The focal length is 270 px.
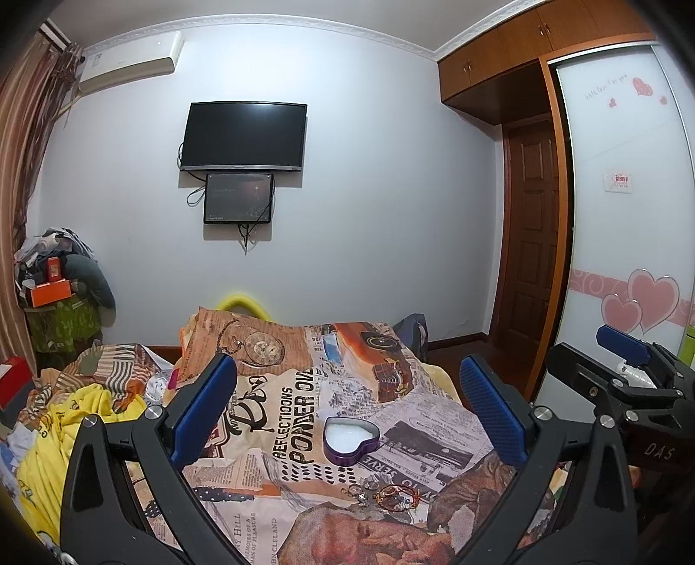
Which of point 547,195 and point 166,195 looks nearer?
point 166,195

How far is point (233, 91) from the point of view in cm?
121.8

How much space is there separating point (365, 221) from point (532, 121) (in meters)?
1.65

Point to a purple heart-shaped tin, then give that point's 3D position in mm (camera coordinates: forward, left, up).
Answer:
(351, 440), at (395, -5, -272)

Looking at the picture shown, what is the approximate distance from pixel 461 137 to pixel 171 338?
2.54 m

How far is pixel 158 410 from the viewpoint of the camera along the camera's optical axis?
0.06 meters

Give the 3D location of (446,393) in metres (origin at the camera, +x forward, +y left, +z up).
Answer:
(0.616, -0.255, -0.294)

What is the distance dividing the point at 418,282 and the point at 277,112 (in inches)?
58.03

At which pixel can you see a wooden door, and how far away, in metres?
(532,243), 1.686 metres

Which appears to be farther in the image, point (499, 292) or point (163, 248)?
point (499, 292)

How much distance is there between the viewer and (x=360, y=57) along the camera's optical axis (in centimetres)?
140.3

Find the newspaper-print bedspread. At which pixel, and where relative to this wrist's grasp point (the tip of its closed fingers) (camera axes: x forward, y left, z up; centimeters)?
(282, 391), offset (39.1, 13.8, -20.1)

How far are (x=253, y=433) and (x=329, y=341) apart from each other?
0.58 m

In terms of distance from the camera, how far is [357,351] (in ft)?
2.85

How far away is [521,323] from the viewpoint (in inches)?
69.98

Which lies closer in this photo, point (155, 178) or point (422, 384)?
point (422, 384)

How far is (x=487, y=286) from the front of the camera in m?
2.15

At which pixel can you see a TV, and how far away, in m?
(243, 137), 1.258 m

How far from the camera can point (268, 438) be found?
1.247 ft

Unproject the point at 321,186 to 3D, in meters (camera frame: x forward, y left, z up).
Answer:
(1.528, 0.161, 0.560)

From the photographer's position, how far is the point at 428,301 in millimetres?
1946
